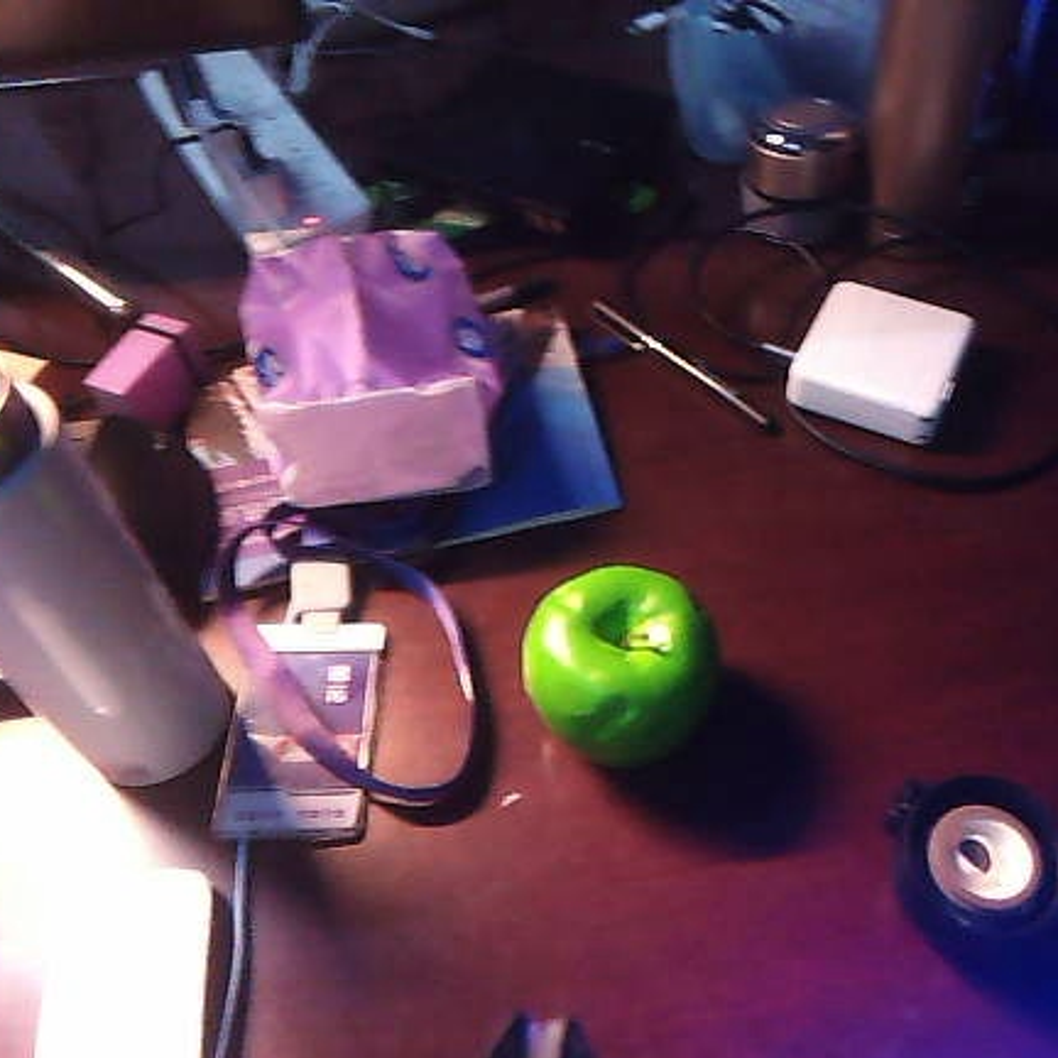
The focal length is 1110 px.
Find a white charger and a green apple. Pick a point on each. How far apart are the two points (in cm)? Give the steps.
White charger: at (877, 361), depth: about 57.9 cm
Green apple: at (620, 662), depth: about 42.8 cm
Offset across the image: about 19.7 cm
Depth offset = 57.9 - 42.8 = 15.1 cm
Straight-line distance = sqrt(offset across the image^2 + depth offset^2) = sqrt(19.7^2 + 15.1^2) = 24.8 cm
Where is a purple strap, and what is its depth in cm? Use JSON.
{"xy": [290, 704], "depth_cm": 49.2}
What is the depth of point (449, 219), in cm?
69.4
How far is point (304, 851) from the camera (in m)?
0.462
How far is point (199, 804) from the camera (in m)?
0.475
